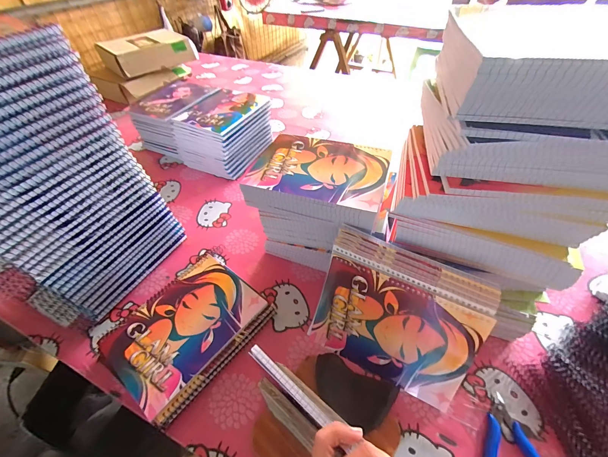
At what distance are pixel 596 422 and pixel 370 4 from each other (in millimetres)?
2617

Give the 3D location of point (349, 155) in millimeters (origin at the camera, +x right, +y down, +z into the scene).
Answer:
(72, -116, 439)

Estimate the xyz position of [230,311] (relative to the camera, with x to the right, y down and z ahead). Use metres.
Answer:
(-0.111, 0.126, 0.421)

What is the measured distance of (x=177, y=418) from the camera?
355 millimetres

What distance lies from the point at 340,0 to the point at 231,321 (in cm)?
248.4

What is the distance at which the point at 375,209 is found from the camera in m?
0.362

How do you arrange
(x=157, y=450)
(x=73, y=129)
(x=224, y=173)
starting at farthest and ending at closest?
(x=157, y=450) > (x=224, y=173) > (x=73, y=129)

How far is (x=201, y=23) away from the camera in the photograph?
1660 millimetres

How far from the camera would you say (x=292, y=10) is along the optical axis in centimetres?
195.9

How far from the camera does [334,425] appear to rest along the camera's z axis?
21.7 cm

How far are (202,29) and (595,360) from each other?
2145 millimetres

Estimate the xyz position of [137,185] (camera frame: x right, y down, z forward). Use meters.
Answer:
(-0.260, -0.067, 0.435)

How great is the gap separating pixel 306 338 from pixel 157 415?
0.679 ft

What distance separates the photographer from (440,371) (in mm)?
351

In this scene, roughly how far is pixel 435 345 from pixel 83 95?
1.704ft

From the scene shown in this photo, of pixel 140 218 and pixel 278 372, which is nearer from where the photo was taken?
pixel 278 372

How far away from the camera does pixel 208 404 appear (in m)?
0.368

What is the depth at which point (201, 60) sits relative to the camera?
1240 millimetres

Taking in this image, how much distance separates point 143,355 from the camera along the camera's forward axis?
0.381 meters

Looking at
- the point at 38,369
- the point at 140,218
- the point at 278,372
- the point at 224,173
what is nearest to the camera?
the point at 278,372

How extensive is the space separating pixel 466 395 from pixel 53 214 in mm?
574

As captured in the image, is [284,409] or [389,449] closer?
[284,409]

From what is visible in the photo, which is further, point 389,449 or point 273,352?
point 273,352
